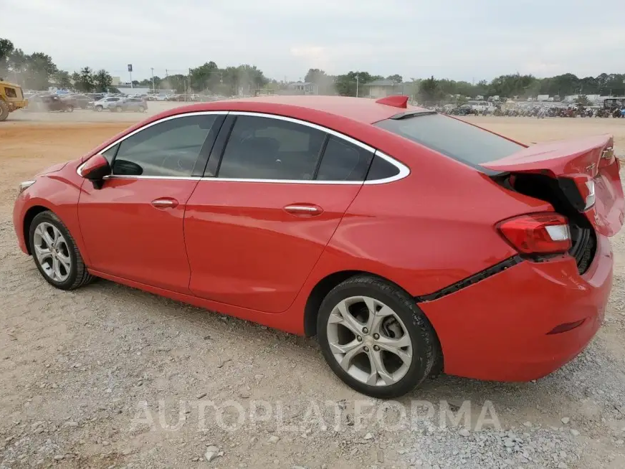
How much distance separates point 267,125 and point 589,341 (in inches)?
84.6

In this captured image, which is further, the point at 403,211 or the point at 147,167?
the point at 147,167

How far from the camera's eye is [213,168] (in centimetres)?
335

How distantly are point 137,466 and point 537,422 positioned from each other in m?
1.99

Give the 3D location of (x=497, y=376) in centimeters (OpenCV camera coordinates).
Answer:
(91, 70, 258)

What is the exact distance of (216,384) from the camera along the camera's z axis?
3.08 m

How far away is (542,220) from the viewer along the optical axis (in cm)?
235

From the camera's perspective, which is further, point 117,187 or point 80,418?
point 117,187

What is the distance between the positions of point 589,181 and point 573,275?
436 mm

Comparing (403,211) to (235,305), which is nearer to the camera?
(403,211)

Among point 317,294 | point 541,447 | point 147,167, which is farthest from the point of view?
point 147,167

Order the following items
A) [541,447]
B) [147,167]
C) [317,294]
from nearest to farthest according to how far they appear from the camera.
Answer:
[541,447], [317,294], [147,167]

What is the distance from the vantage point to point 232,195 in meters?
3.18

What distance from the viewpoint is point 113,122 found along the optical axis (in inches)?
1135

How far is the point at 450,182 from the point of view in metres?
2.55

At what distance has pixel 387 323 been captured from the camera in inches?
109

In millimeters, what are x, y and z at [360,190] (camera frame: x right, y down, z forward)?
(249, -230, 2756)

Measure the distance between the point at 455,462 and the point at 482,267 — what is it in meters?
0.91

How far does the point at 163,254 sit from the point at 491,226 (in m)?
2.19

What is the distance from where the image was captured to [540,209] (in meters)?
2.38

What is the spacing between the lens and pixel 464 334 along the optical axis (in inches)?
99.2

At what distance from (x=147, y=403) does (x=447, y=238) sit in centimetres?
184

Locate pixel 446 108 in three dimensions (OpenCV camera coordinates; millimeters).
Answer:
(13056, -12220, 51162)
